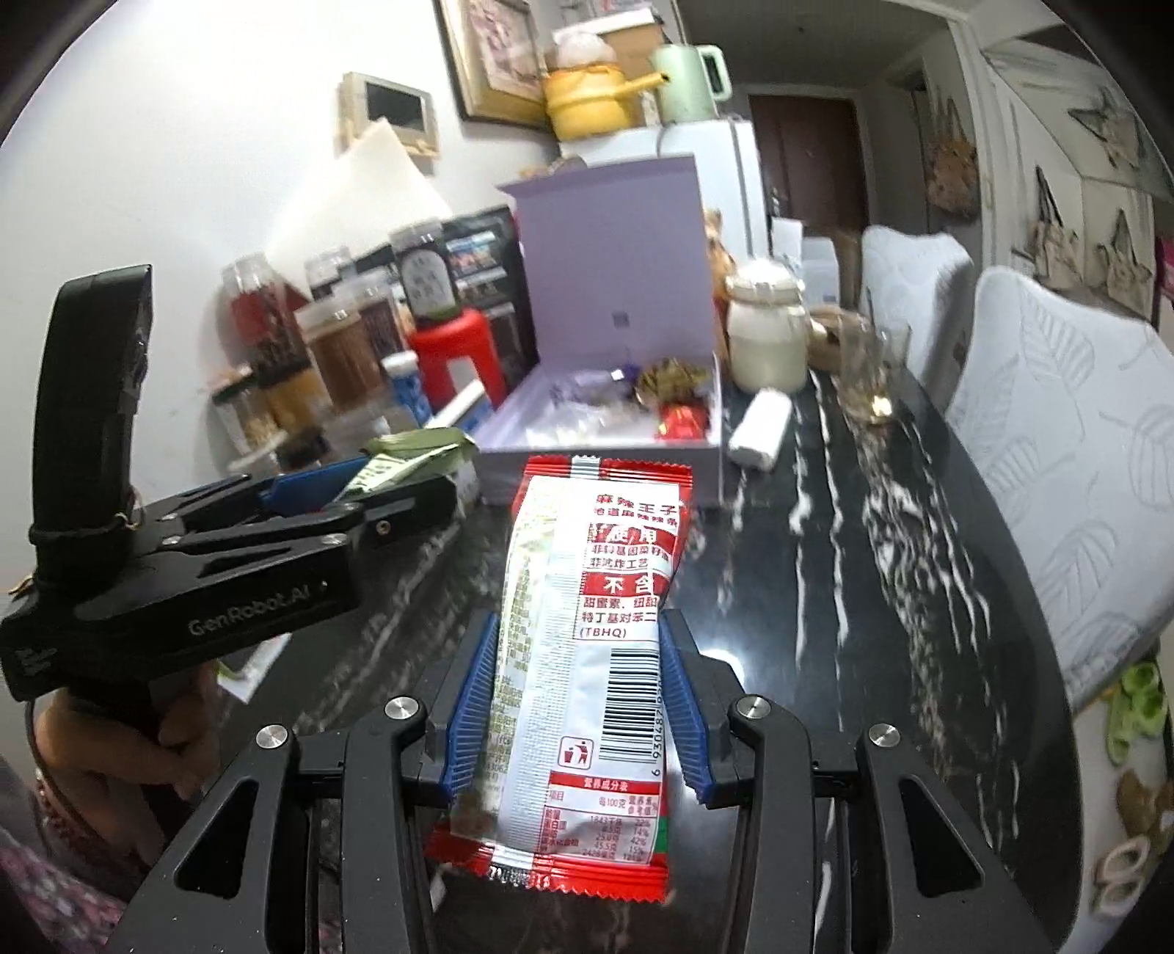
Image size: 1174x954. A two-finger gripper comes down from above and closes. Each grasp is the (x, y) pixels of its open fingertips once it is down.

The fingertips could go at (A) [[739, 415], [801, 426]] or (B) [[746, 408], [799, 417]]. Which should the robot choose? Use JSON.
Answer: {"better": "A", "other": "off_balance"}

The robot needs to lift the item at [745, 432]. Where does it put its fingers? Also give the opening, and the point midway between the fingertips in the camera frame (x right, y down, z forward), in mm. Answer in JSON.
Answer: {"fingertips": [[736, 427], [793, 437]], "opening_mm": 63, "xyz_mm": [194, -71, 438]}

